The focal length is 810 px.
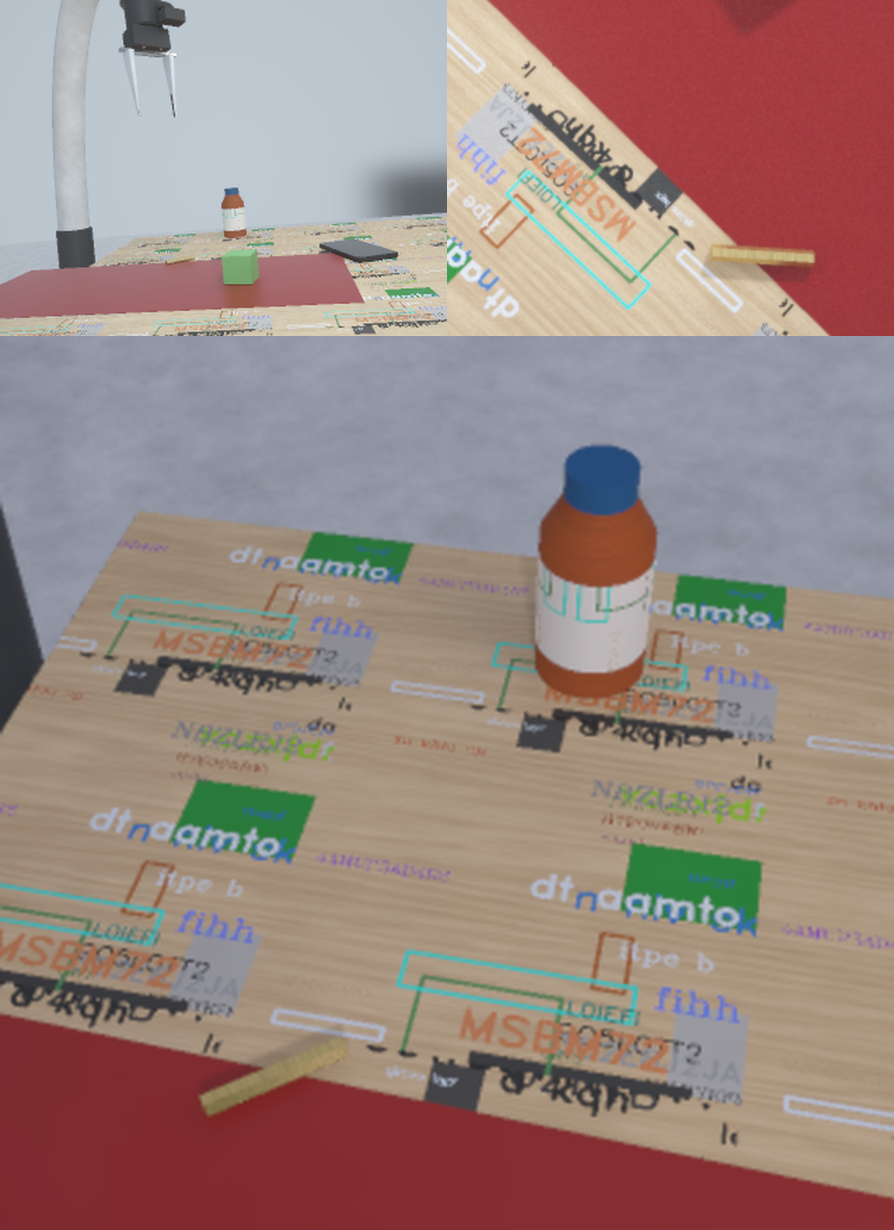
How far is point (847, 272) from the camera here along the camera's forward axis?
1.326 feet

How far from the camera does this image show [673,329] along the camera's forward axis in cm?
40.0

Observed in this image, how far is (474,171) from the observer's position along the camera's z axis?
1.359 feet

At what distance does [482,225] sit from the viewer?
0.409 meters

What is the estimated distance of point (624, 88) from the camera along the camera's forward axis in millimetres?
421
